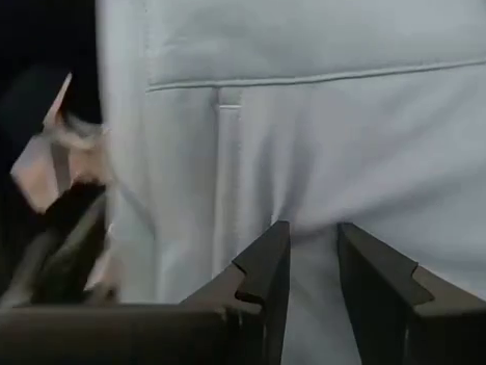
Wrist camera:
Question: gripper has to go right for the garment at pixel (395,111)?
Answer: yes

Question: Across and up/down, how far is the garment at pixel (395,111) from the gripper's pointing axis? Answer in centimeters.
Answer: It's 2.8cm to the right and 3.8cm up.

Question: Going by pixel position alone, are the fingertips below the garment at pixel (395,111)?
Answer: Yes.

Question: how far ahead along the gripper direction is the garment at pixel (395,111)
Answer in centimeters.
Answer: About 1.6cm, forward only.

